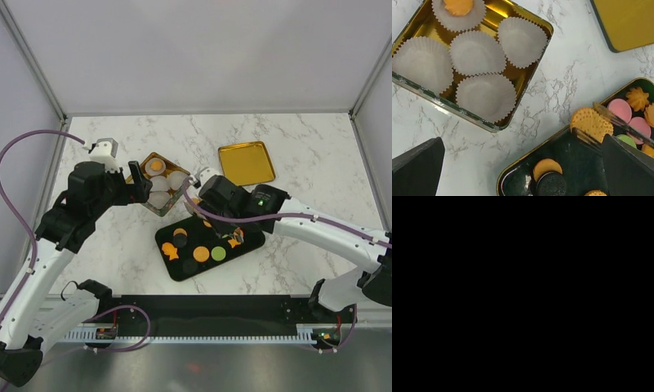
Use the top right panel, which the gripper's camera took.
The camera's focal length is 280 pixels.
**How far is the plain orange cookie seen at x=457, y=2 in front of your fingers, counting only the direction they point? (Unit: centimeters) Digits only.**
28.2

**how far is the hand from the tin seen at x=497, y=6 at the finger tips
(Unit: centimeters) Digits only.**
30.9

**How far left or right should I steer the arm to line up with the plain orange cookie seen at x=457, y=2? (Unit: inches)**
left by 3.6

